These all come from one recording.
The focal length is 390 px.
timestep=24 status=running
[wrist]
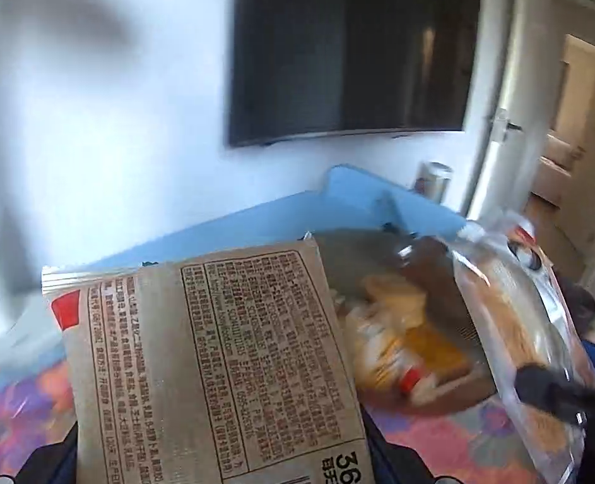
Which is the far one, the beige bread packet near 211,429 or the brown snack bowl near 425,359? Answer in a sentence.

Comparing the beige bread packet near 211,429 with the brown snack bowl near 425,359, the object at greater depth is the brown snack bowl.

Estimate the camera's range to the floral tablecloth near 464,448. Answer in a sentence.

In this image, the depth of the floral tablecloth near 464,448 is roughly 12.3 inches.

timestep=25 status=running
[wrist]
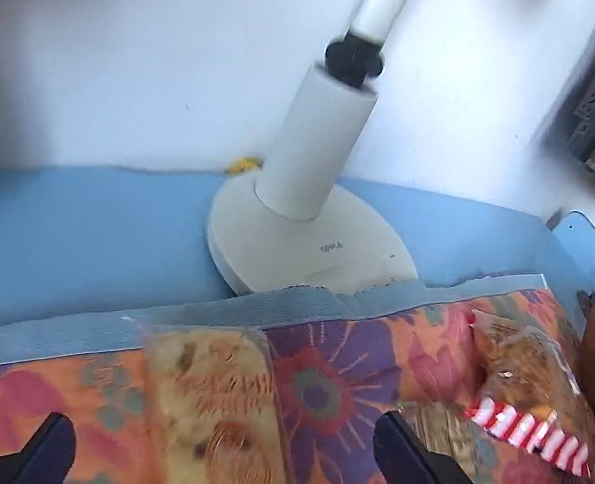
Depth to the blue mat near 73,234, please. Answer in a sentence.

The image puts the blue mat near 73,234 at a depth of 8.0 inches.

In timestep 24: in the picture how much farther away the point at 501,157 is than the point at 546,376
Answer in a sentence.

Relative to the camera, the point at 501,157 is deeper than the point at 546,376 by 62.7 inches.

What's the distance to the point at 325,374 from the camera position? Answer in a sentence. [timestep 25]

The z-distance from the camera to the point at 325,374 is 7.4 inches.

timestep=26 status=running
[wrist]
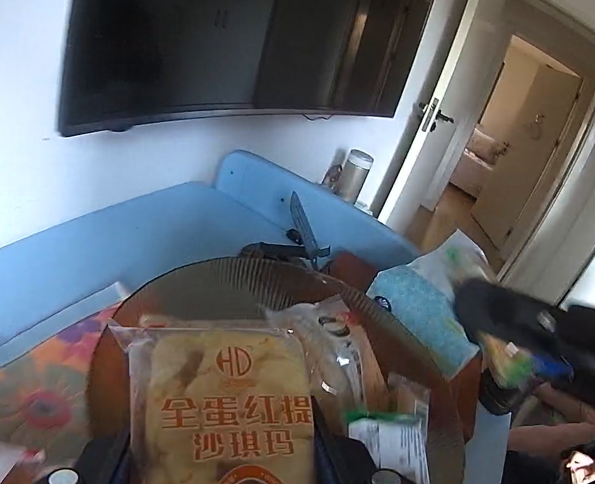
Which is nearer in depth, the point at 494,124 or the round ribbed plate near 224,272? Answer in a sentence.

Of the two, the point at 494,124 and the round ribbed plate near 224,272, the one nearest the camera is the round ribbed plate near 224,272.

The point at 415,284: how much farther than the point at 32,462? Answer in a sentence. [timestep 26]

The depth offset of the point at 415,284 relative to the point at 32,462 is 9.6 inches.

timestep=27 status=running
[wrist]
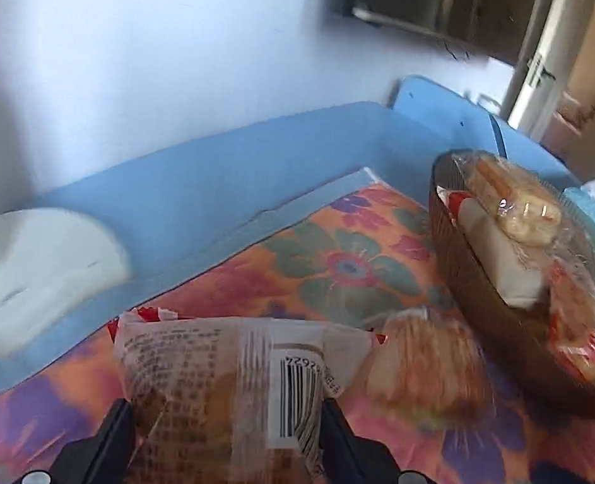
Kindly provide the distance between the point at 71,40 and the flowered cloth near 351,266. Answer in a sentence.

The real-world distance between the point at 71,40 and the flowered cloth near 351,266 is approximately 10.3 inches.

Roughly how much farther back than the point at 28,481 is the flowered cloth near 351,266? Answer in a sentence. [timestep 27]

The flowered cloth near 351,266 sits deeper in the scene than the point at 28,481, by 8.9 inches.

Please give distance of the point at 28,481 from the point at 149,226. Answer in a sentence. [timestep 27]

distance from the point at 28,481 to the point at 149,226 is roughly 9.2 inches

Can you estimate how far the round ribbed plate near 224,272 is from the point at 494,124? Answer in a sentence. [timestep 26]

Taking depth into account, the point at 494,124 and the round ribbed plate near 224,272 are 192.7 inches apart.

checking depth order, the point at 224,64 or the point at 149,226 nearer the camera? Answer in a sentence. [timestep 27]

Of the point at 224,64 and the point at 149,226, the shallower in depth is the point at 149,226.

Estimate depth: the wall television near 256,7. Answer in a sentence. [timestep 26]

The depth at the wall television near 256,7 is 14.5 inches.

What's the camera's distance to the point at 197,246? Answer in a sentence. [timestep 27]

The distance from the camera to the point at 197,246 is 10.6 inches.

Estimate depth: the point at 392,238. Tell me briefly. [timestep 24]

The point at 392,238 sits 19.3 inches from the camera.

